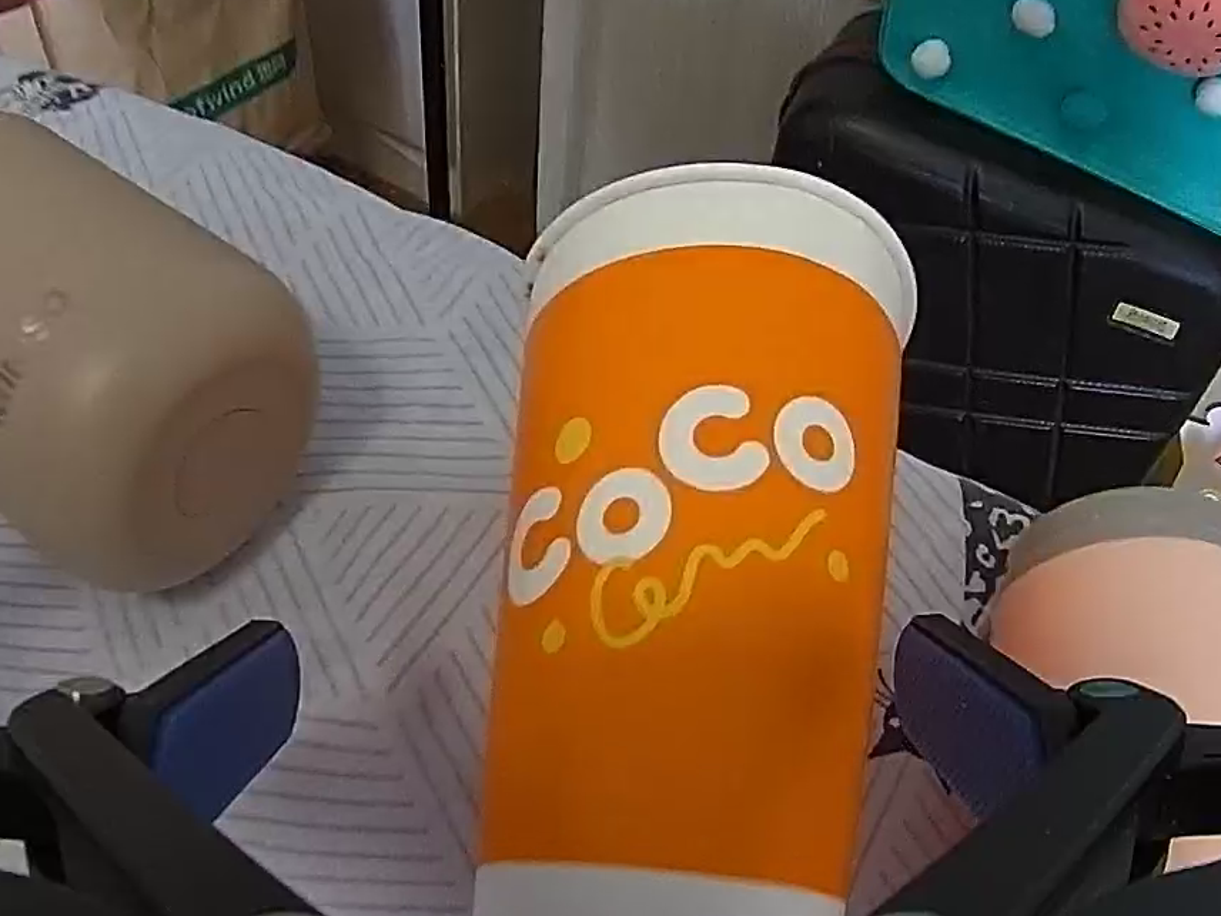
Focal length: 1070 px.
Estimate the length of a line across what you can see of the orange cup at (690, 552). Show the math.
True size: about 6.4 cm
Edge pixels: (508, 535), (886, 571)
Apparent size = sqrt((886 - 508)^2 + (571 - 535)^2) = 380 px
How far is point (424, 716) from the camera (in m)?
0.210
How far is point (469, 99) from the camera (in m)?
1.271
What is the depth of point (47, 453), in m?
0.176
